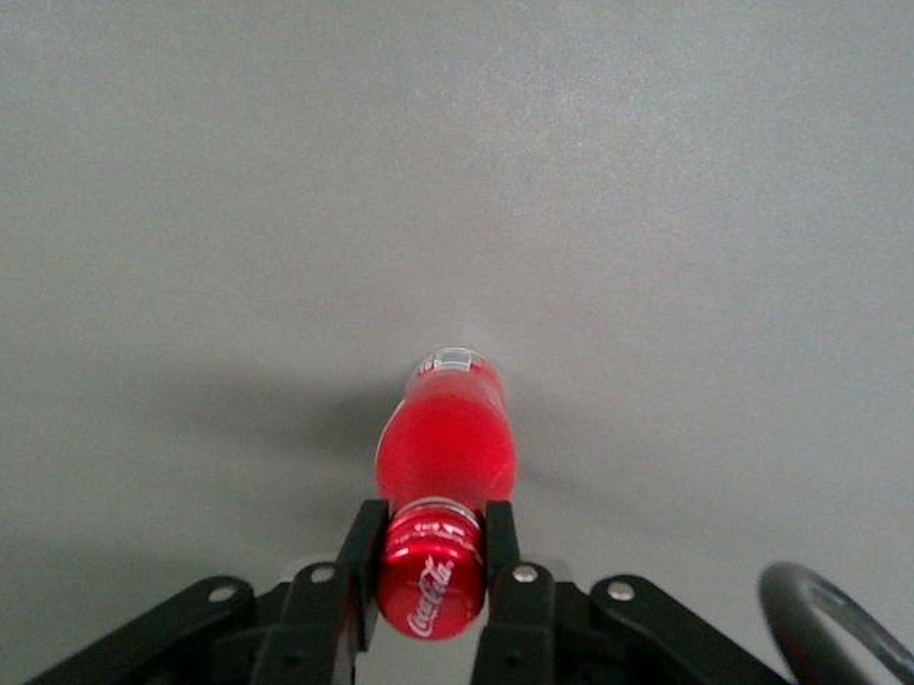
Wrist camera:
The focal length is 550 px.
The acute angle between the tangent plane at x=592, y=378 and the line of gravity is 90 deg.
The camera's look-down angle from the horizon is 81 deg.
